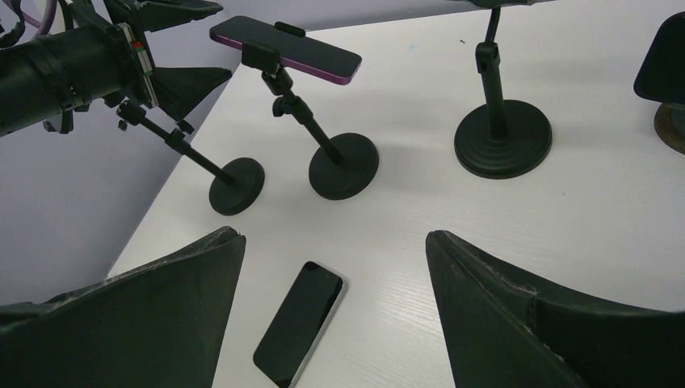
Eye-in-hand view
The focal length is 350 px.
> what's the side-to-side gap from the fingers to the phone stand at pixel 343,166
0.8 centimeters right
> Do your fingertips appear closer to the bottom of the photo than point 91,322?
No
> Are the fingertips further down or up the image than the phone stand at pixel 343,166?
Down
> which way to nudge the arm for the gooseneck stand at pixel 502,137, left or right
Right
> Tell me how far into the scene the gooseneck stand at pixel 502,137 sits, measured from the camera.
About 42.5 centimeters
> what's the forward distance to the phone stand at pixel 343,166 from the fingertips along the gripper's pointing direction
About 28.0 centimeters
